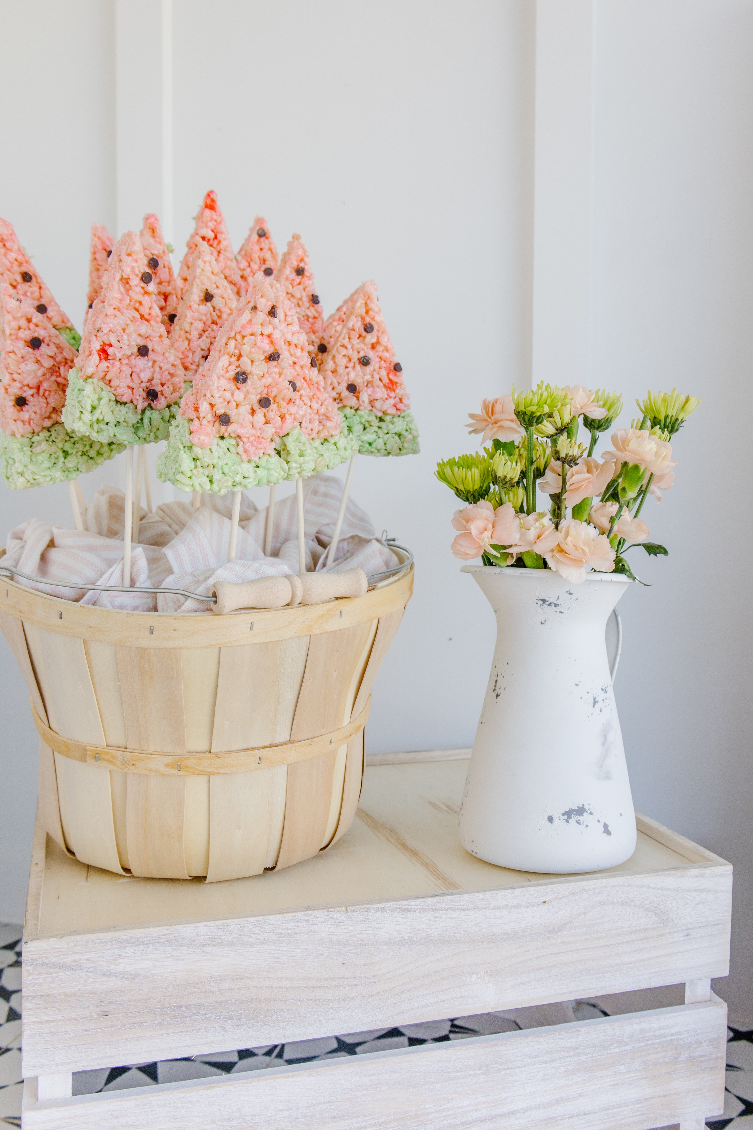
d(the watermelon rice krispie treat at (254, 407), the wooden lollipop stick at (128, 517)) = 0.132 meters
the wooden lollipop stick at (128, 517) camera distance = 0.904 meters
estimated depth of the wooden handle grip at (288, 590) = 0.863 meters
lens-to-basket wooden band at (201, 759) distance = 0.877 meters
the wooden handle grip at (288, 590) distance from the white ceramic pitcher at (548, 730) = 0.243 meters
depth margin point (738, 334) over the white ceramic pitcher at (548, 730) = 0.320 meters
the watermelon rice krispie treat at (254, 407) depth (from camera) = 0.862 meters
3D dist point (571, 94) to the basket wooden band at (201, 759) = 0.835 meters
